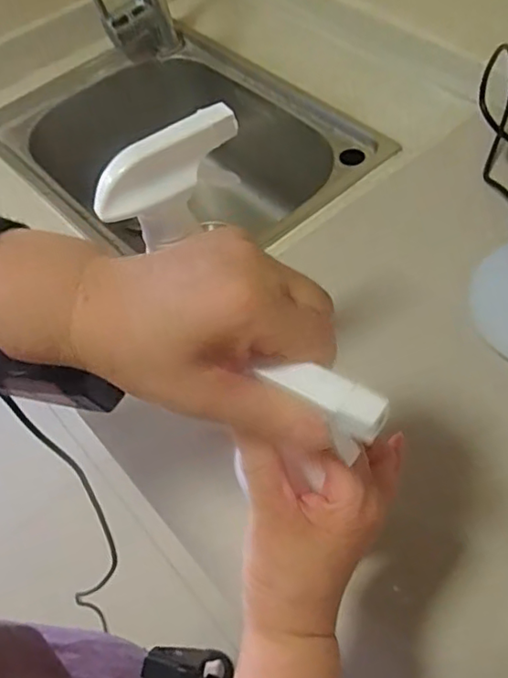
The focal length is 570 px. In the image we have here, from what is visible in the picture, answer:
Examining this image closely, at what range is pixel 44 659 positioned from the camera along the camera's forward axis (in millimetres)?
297

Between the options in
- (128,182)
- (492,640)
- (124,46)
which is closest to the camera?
(128,182)

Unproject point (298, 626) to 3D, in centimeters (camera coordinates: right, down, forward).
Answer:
(2.1, 13.7, 25.7)

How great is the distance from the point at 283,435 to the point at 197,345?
0.053m

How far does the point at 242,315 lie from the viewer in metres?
0.215

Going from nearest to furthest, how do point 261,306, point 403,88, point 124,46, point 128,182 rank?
1. point 261,306
2. point 128,182
3. point 403,88
4. point 124,46

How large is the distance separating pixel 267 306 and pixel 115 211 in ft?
0.496

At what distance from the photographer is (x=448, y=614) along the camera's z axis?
0.375 meters

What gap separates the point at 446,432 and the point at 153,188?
0.301m

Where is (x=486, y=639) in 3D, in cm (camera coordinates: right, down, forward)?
(16.1, 20.8, 36.2)

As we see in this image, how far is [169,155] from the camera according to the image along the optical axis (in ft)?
1.087

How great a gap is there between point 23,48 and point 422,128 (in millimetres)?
603

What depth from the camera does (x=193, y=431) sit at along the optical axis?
0.489 meters

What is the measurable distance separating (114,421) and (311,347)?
0.308m

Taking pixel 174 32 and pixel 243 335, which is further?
pixel 174 32

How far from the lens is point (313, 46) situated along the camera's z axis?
2.822 feet

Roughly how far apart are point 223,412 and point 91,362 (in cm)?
5.7

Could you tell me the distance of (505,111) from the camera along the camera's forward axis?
2.216ft

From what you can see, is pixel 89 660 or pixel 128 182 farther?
pixel 89 660

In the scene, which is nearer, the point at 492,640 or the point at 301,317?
the point at 301,317

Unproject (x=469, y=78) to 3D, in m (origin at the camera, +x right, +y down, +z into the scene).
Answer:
(0.272, -0.323, 0.726)

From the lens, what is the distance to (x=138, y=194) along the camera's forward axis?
331 mm

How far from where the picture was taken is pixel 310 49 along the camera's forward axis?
2.830 feet
